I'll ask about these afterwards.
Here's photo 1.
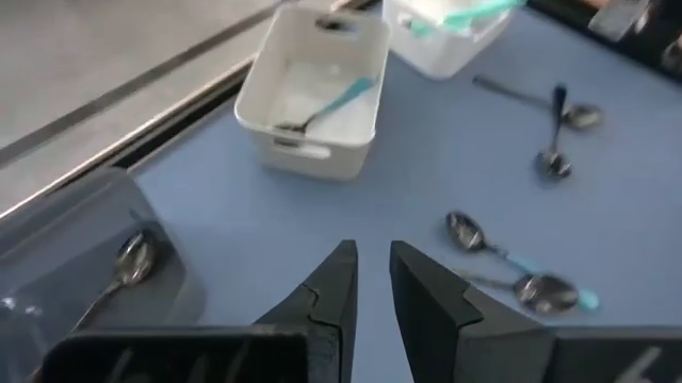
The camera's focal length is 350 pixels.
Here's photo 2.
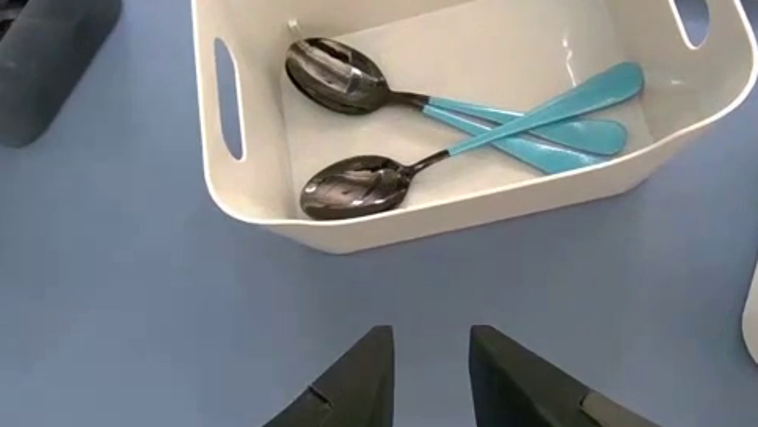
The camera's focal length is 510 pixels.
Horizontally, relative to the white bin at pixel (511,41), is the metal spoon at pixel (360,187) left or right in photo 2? left
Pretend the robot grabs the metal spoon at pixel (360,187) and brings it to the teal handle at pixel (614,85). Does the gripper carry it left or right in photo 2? right
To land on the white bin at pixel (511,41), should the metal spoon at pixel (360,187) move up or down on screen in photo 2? up
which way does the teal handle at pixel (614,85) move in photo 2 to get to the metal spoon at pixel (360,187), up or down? down
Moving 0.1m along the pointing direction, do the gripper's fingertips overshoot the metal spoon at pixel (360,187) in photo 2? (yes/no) no
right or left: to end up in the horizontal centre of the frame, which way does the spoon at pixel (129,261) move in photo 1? right
